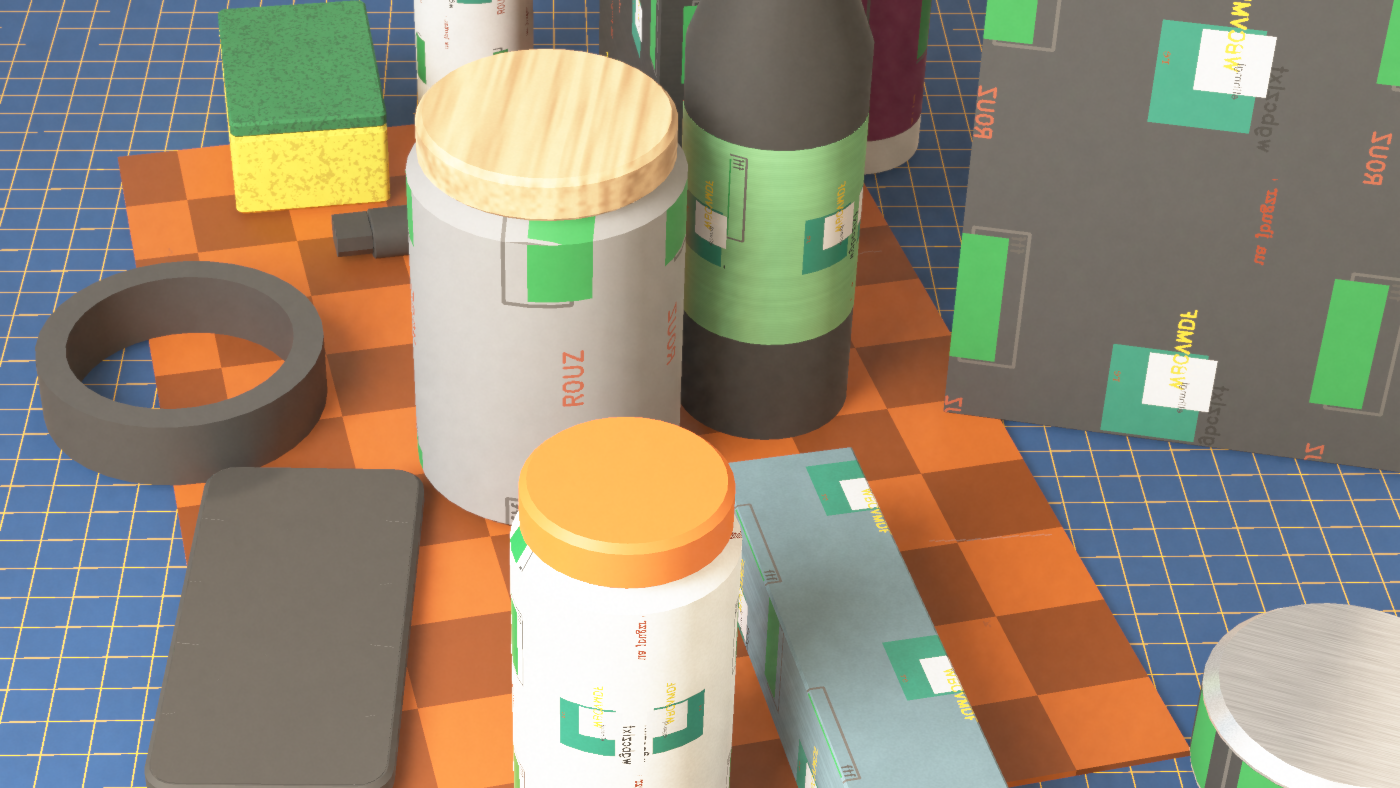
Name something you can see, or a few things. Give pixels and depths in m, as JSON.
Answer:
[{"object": "jar", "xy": [624, 609], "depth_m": 0.675}, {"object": "sponge", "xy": [304, 107], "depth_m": 0.989}]

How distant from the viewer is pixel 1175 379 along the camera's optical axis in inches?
35.10

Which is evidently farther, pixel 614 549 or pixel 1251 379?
pixel 1251 379

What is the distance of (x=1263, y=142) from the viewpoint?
83.3 centimetres

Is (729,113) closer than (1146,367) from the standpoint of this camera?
Yes

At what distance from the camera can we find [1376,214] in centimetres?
84.1

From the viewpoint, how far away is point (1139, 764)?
0.787m

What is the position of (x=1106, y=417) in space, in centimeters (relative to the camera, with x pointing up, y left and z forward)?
(-0.8, -13.9, 90.6)

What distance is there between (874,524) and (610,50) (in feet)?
1.034

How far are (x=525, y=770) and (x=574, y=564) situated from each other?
0.085 meters

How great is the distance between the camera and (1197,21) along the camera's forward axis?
81.2 centimetres

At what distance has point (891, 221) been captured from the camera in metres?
1.017

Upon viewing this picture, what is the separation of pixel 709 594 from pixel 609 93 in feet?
0.658

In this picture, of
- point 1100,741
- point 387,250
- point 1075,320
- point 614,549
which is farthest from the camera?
point 387,250

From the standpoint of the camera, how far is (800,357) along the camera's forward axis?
34.81 inches

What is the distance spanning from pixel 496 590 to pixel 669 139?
6.03 inches

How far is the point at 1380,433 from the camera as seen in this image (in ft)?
2.919

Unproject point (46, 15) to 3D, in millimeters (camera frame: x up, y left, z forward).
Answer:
(160, 277, 1125)
